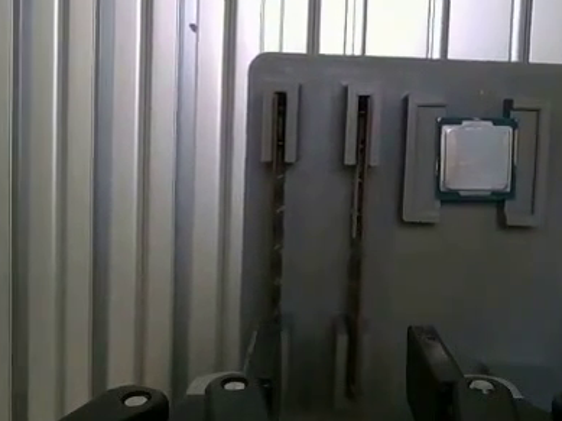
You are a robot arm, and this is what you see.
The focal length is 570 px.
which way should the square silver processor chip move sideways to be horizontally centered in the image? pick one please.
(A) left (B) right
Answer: A
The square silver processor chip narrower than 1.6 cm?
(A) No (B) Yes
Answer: A
